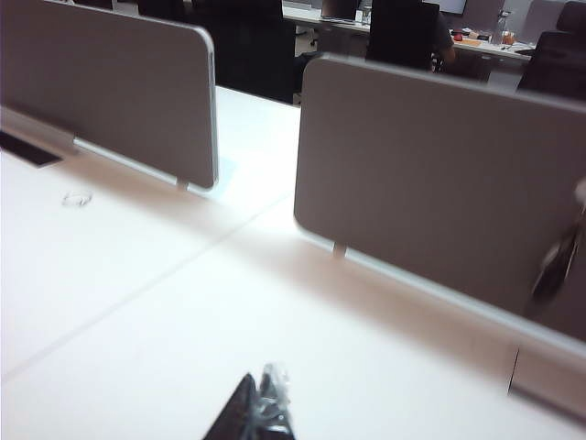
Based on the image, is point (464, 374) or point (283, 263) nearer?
point (464, 374)

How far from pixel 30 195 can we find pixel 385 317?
747 millimetres

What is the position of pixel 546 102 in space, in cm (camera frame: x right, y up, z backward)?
(29.4, 13.8, -49.6)

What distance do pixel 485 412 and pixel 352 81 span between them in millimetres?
470

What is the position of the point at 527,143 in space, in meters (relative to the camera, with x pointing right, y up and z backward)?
(0.286, 0.094, -0.521)

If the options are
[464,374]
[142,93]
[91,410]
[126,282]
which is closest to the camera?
[91,410]

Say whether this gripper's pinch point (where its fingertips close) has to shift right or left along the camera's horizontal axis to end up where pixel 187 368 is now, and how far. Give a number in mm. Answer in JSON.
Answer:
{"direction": "left", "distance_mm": 133}

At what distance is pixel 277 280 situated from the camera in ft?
2.288

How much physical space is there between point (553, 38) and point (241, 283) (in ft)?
9.702

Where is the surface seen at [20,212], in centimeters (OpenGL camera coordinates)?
(-53.8, 1.3, -81.0)

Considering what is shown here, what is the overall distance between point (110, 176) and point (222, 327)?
54.9 cm

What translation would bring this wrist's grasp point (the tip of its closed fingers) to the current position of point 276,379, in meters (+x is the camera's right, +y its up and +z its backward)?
(-0.018, -0.167, -0.434)

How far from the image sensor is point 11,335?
556mm

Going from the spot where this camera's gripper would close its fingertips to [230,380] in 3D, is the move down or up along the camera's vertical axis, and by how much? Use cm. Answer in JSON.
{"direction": "down", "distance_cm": 16.6}

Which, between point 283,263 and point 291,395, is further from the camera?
point 283,263

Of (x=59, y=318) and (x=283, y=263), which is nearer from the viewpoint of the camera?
(x=59, y=318)

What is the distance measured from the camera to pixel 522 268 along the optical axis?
0.596m

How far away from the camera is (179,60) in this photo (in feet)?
2.515

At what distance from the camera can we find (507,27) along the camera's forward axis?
393.6cm

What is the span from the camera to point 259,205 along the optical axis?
2.963 ft

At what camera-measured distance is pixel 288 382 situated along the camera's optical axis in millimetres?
527

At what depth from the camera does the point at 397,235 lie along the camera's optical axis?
0.680m

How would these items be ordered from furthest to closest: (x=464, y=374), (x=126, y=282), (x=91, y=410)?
(x=126, y=282) > (x=464, y=374) > (x=91, y=410)

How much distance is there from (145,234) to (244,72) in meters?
1.317

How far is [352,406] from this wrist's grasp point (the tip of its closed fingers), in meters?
0.458

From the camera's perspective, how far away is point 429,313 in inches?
25.88

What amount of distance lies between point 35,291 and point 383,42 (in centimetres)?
327.4
